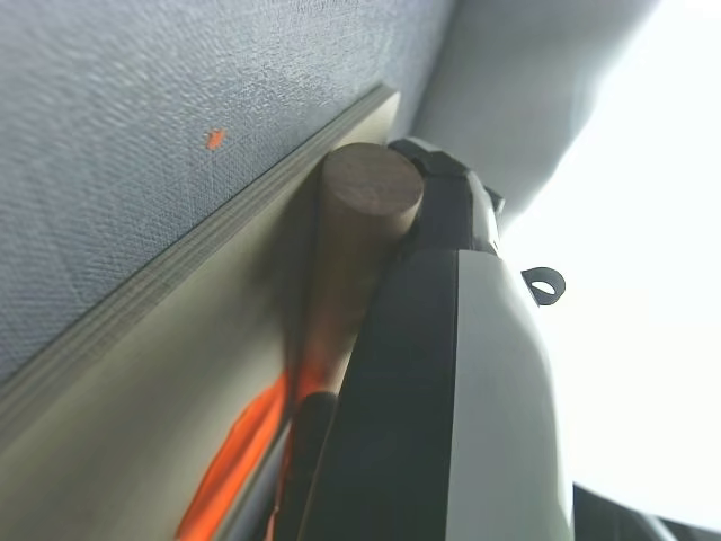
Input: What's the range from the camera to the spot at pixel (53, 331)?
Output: ~4.9cm.
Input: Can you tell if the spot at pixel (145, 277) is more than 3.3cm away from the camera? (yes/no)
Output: Yes.
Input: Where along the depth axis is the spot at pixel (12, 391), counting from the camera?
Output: ~4.6cm.
